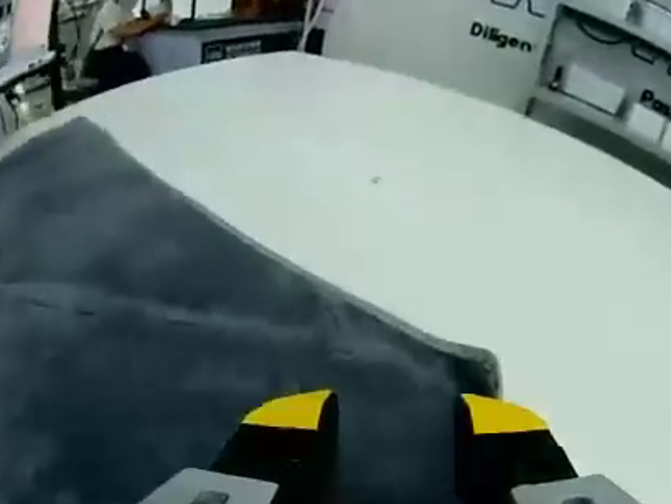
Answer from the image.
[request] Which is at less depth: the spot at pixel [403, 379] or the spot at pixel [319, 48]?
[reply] spot at pixel [403, 379]
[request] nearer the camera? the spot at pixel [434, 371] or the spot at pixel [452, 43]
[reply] spot at pixel [434, 371]
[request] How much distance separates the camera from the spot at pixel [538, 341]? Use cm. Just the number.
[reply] 21.1
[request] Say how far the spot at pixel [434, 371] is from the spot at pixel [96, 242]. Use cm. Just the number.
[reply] 27.8
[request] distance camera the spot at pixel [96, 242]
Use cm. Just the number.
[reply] 24.6
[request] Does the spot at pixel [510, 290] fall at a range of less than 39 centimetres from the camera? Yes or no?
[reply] yes
